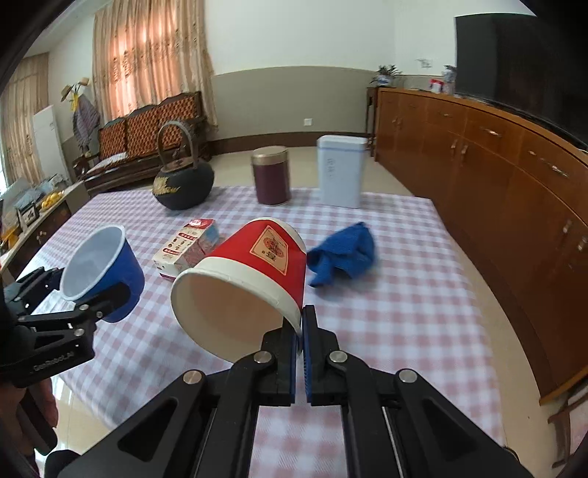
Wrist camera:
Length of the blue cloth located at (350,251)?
8 cm
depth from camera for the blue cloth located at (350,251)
24 cm
